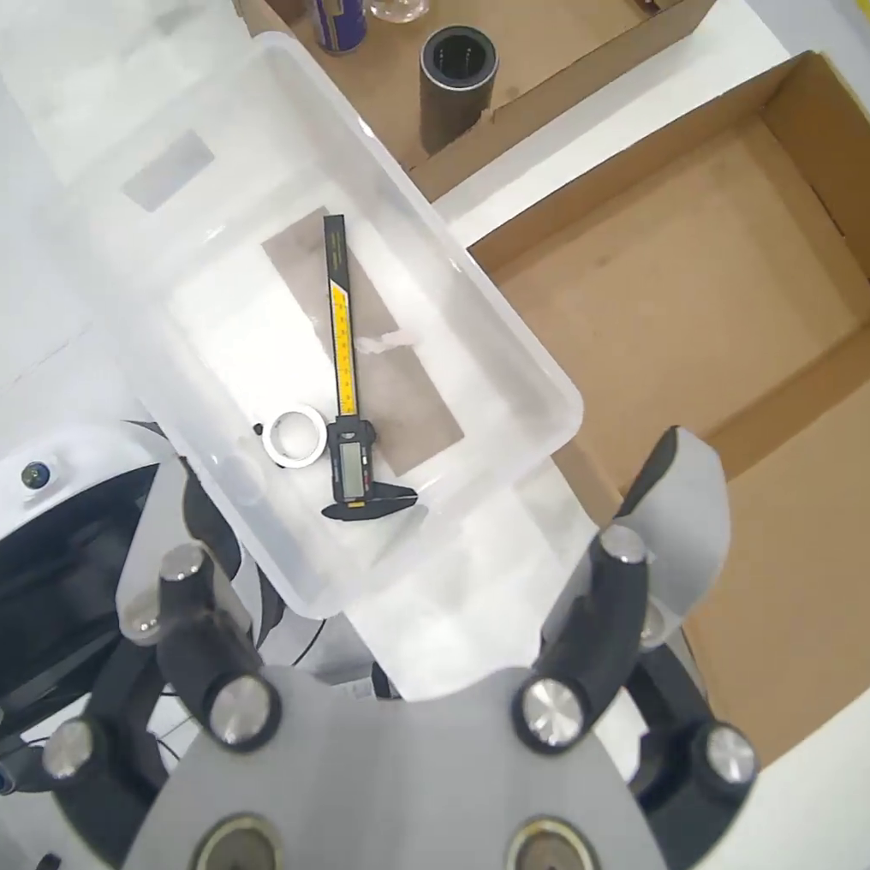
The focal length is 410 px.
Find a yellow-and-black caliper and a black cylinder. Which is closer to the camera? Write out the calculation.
Yellow-and-black caliper: at (341, 368), depth ≈ 31.2 cm
Black cylinder: at (454, 83), depth ≈ 24.9 cm
Compare the depths: 24.9 < 31.2
Answer: black cylinder
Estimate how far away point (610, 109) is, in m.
0.316
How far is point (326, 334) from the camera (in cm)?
32.0
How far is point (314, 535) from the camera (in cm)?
32.0
